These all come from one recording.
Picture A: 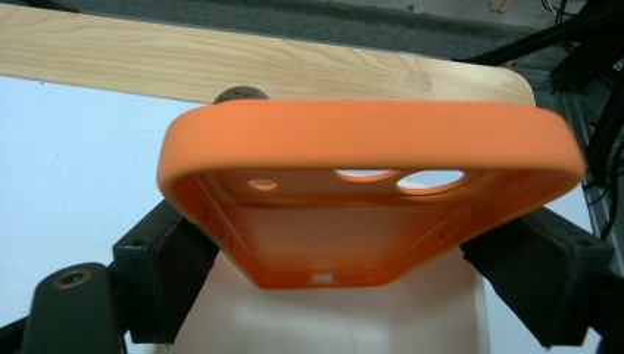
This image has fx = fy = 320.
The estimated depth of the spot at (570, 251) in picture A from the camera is 0.063m.
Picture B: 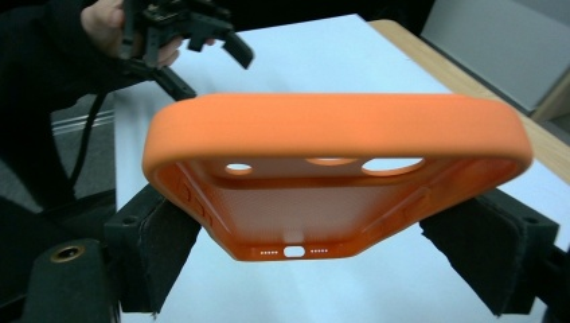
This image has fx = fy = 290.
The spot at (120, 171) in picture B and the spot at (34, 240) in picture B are 0.108m apart.
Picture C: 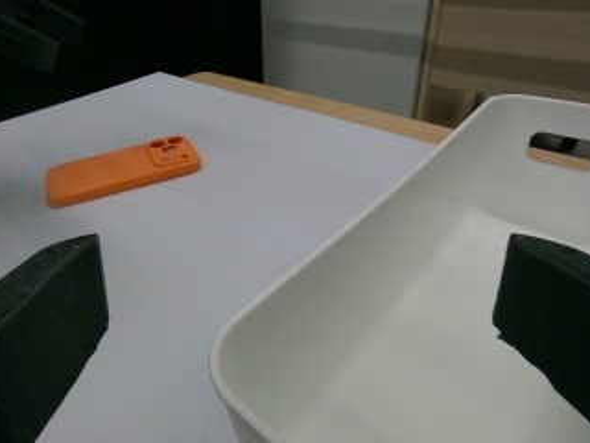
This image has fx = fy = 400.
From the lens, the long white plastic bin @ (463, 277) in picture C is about 0.270m away.
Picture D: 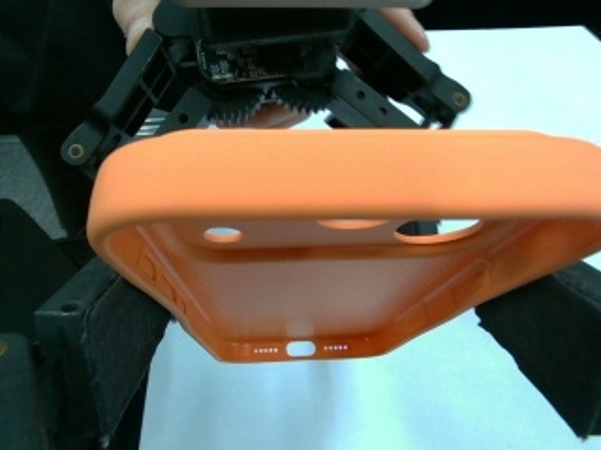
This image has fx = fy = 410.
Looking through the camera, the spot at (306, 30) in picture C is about 1.599m away.
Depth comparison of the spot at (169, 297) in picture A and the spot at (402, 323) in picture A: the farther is the spot at (402, 323) in picture A.
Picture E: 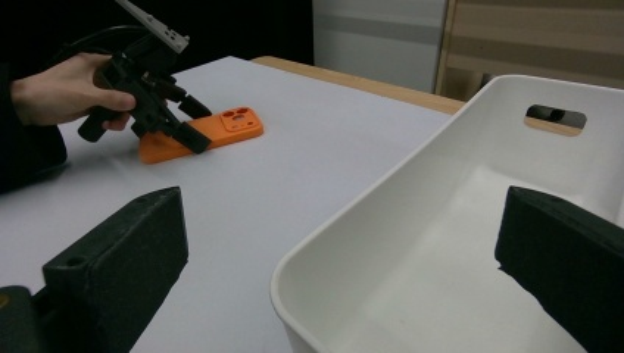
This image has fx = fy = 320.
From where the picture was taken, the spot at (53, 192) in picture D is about 0.489m away.
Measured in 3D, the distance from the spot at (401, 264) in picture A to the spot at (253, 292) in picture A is 0.086m.
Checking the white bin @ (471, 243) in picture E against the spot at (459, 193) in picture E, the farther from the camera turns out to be the spot at (459, 193) in picture E.
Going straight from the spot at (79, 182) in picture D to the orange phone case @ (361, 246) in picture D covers 0.486m.
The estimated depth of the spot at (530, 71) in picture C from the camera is 1.248m.
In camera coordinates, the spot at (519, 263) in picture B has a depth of 0.065m.
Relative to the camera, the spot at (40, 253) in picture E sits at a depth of 0.266m.
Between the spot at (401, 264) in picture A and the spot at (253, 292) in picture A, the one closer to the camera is the spot at (401, 264) in picture A.
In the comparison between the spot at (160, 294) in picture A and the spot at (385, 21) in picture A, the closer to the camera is the spot at (160, 294) in picture A.
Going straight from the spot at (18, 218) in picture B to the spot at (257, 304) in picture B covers 0.289m.
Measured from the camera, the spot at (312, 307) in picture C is 0.165m away.
